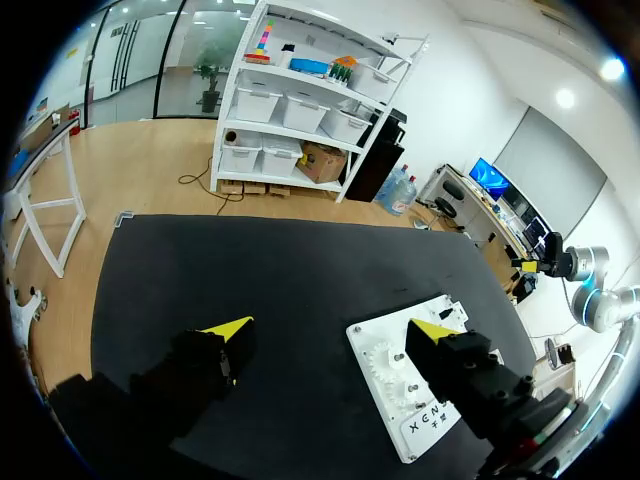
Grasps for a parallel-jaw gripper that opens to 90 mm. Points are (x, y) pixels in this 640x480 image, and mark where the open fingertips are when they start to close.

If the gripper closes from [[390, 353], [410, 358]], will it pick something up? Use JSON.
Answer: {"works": false, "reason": "finger_hits_object"}

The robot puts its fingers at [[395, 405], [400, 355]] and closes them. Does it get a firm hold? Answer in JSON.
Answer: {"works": true}

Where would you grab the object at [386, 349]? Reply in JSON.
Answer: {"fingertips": [[393, 399], [405, 374]]}

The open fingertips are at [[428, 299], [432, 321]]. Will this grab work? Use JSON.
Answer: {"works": false, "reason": "misses"}

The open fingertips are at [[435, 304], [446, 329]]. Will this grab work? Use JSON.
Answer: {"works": true}

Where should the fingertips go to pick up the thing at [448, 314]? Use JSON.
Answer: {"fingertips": [[434, 306], [446, 326]]}

